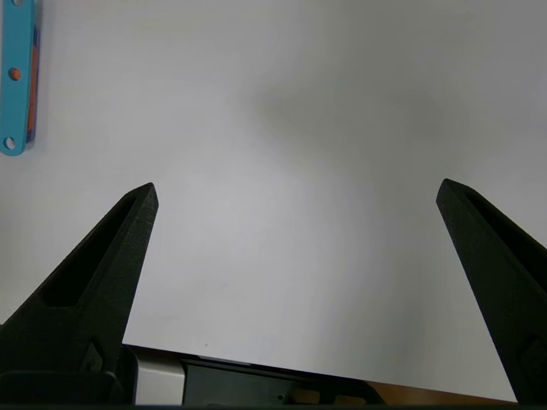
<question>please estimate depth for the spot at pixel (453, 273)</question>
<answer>29.6 cm.</answer>
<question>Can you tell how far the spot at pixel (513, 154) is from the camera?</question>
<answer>27.7 cm.</answer>
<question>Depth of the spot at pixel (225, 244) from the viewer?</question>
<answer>29.5 cm.</answer>
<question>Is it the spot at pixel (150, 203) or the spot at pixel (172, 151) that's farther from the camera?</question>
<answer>The spot at pixel (172, 151).</answer>
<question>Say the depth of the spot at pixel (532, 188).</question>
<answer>28.1 cm.</answer>
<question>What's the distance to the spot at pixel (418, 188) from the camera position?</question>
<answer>28.4 cm.</answer>
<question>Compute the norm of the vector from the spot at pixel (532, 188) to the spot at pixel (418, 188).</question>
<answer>8.6 cm.</answer>
